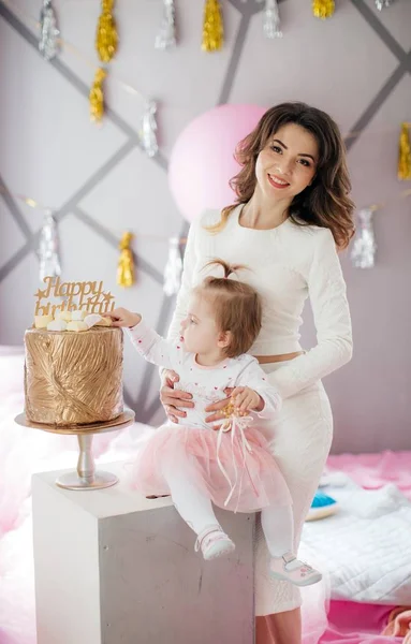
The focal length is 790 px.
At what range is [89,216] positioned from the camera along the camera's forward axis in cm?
360

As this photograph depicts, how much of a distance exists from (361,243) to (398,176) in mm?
362

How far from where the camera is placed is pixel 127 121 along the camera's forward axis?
3.54 metres

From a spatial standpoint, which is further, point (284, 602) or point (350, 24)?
point (350, 24)

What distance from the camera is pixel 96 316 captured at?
5.64 feet

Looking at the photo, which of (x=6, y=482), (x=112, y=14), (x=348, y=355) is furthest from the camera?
(x=112, y=14)

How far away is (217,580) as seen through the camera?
5.73 feet

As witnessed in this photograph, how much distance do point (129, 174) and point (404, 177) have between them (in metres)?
1.25

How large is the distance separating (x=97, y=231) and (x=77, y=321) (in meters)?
1.96

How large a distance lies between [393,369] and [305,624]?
1764 millimetres

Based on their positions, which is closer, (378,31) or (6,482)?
(6,482)

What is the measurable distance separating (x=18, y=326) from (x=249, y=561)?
2159 mm

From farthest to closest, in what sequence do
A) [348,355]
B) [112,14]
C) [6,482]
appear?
[112,14] → [6,482] → [348,355]

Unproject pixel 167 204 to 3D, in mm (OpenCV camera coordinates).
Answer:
(-171, -534, 3572)

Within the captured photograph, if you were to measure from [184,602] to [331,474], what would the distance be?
1.75 m

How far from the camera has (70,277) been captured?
3.66 meters

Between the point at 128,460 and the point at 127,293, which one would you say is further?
the point at 127,293

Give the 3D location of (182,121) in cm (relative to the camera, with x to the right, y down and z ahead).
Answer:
(-10, -90, 352)

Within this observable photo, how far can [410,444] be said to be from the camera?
3.75 metres

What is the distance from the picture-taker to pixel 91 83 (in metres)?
3.52

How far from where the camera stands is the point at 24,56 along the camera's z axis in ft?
11.6

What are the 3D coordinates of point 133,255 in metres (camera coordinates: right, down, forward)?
(-0.33, -0.30, 3.62)

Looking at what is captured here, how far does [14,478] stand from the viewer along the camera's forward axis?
2846 millimetres
